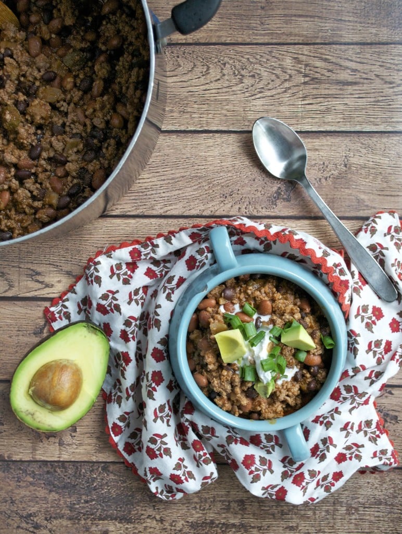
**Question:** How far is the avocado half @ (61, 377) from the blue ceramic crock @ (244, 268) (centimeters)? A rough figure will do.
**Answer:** 16 cm

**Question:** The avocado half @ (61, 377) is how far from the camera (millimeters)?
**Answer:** 570 mm

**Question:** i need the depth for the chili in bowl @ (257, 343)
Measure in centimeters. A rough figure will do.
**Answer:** 57 cm

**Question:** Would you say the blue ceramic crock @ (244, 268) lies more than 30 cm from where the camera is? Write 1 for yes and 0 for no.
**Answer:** 1

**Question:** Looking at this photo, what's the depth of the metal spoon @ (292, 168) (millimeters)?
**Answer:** 642 mm

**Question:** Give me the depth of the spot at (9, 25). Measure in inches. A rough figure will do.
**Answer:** 24 in

